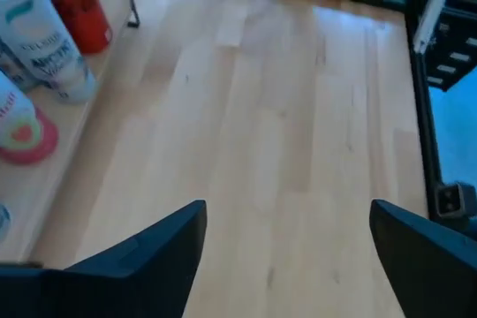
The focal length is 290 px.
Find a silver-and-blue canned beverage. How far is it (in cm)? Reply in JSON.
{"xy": [25, 21], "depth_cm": 25.5}
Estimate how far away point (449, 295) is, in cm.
6.6
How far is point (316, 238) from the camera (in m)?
0.391
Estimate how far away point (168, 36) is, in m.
0.488
